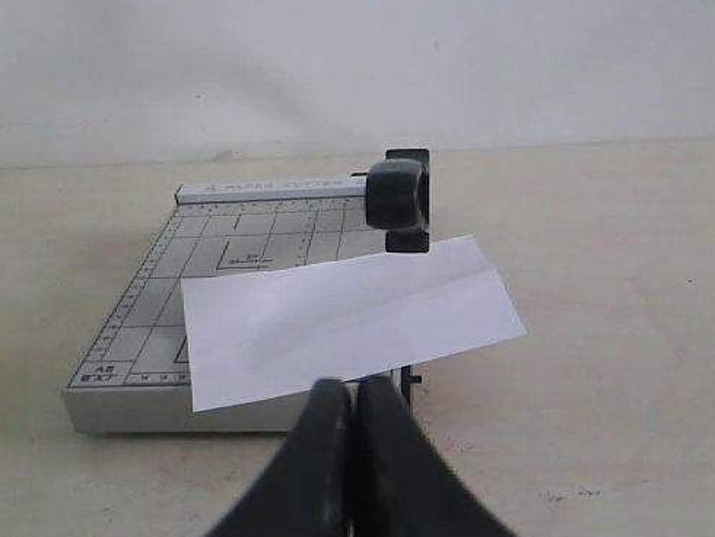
* **lens-to-surface at (80, 94) distance (centimetres):** 68
* **the surface at (331, 26) depth (from camera) (centimetres):** 62
* **the surface at (0, 207)/the surface at (714, 496) closer to camera:** surface at (714, 496)
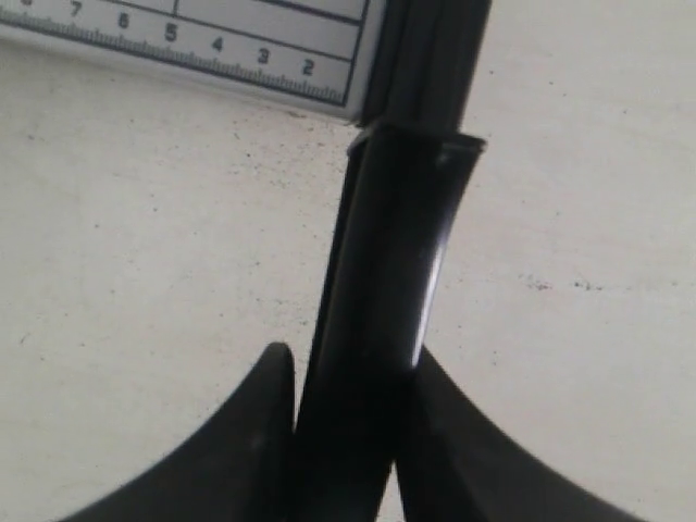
* **lens-to-surface at (256, 424) distance (centimetres):** 8
* **the surface at (365, 404) depth (from camera) (centimetres):** 9
* **the surface at (483, 363)/the surface at (347, 289) closer to camera:** surface at (347, 289)
